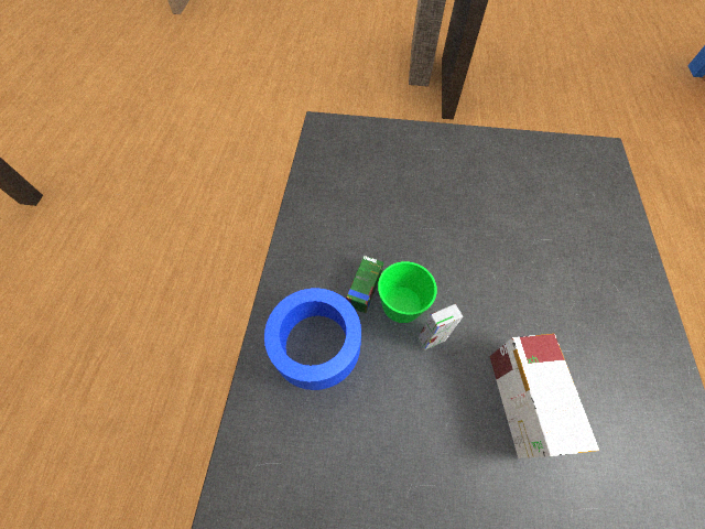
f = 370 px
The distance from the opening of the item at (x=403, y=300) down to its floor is 5 centimetres.
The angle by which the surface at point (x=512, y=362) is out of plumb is 0°.
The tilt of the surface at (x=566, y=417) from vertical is 90°.
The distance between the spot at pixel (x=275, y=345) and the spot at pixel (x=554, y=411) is 29 centimetres.
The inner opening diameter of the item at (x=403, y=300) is 6 centimetres.
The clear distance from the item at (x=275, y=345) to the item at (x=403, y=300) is 3 centimetres.
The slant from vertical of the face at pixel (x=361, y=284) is 90°.
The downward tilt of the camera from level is 61°.
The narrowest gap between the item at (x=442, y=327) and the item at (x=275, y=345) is 7 centimetres.
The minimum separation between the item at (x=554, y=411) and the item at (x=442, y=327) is 6 centimetres.
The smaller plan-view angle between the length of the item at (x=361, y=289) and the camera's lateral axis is 69°.
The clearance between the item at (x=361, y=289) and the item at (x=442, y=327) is 7 centimetres.
